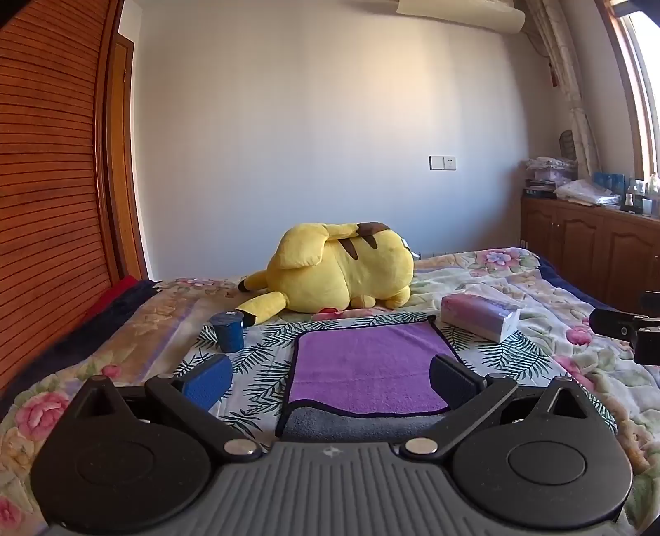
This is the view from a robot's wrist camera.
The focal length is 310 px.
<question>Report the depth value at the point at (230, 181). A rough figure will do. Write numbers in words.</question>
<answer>Sixty-five inches.</answer>
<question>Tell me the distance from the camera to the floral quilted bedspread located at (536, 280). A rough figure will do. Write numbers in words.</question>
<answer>Thirty-four inches.</answer>
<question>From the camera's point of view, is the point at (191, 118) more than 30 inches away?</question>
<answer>Yes.</answer>
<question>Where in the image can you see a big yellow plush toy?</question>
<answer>(342, 266)</answer>
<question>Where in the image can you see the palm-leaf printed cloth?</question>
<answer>(256, 371)</answer>
